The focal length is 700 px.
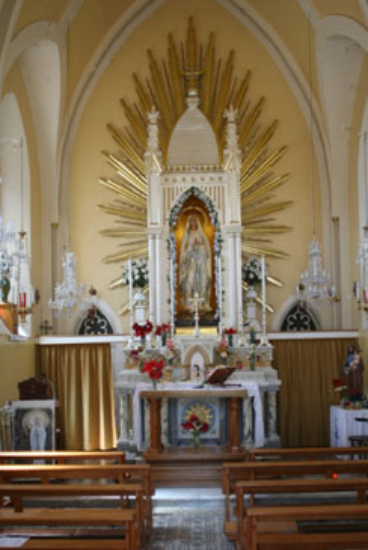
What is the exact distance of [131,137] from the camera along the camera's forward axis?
49.0 ft

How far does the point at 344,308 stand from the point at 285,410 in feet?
7.91

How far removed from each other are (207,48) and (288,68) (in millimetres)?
1755

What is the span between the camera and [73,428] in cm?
1326

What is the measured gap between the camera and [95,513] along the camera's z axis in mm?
5508

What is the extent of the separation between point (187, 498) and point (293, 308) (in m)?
6.67

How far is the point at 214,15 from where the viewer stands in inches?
594

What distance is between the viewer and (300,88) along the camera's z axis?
48.2 ft

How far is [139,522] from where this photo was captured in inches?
238

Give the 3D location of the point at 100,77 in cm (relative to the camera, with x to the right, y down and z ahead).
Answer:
(-171, -401, 1496)

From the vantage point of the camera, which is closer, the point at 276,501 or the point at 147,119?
the point at 276,501

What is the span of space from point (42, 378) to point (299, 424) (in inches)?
203

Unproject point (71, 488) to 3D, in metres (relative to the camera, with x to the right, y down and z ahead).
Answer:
(-1.03, 1.95, 6.20)

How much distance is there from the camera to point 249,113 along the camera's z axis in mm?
14961

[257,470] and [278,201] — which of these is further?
[278,201]

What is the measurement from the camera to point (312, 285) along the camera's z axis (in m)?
12.6

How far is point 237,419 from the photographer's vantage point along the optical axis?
10.2 meters

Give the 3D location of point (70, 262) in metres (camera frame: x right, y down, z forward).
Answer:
(-1.89, -0.18, 11.72)

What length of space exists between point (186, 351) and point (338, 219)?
4294mm

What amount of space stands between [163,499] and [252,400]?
3.12 metres
